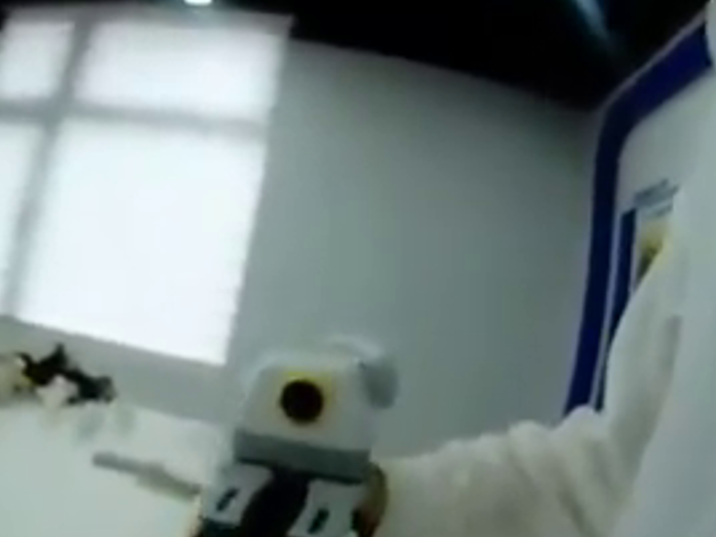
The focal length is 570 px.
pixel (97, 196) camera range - 2368 millimetres
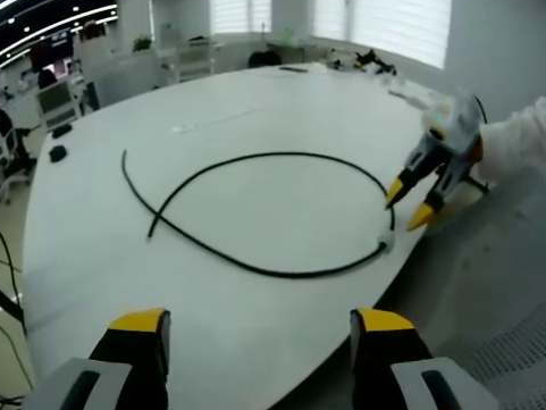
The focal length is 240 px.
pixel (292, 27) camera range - 2385 millimetres
